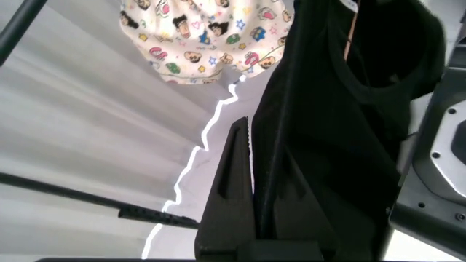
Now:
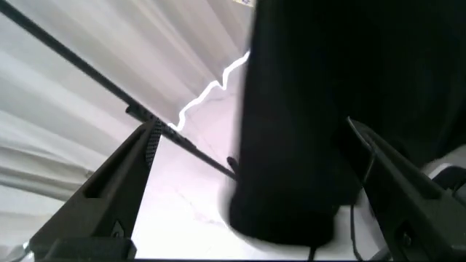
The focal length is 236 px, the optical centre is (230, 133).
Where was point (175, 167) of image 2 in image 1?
[187, 242]
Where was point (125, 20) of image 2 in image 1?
[98, 125]
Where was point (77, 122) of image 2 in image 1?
[78, 235]
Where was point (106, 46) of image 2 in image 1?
[87, 154]
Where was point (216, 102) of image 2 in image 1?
[205, 164]
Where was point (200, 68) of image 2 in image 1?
[179, 139]
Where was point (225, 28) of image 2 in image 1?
[189, 98]
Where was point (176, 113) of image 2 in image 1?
[171, 188]
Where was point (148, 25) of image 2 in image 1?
[120, 122]
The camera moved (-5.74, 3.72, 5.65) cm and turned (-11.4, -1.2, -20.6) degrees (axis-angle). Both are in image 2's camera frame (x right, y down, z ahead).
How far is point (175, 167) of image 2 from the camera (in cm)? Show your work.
Same point in image 1: (187, 242)
Lens distortion: small
Corrected for the turn = (187, 242) rotated by (11.4, 1.2, 20.6) degrees = (169, 170)
Shift in x = 169 - 175 = -6 px, too small to triangulate
Depth ~ 147.4 cm
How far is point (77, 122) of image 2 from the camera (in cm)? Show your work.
Same point in image 1: (78, 235)
Lens distortion: small
Corrected for the turn = (78, 235) rotated by (11.4, 1.2, 20.6) degrees = (74, 129)
Shift in y = 129 - 122 = 7 px, too small to triangulate
Depth ~ 133.6 cm
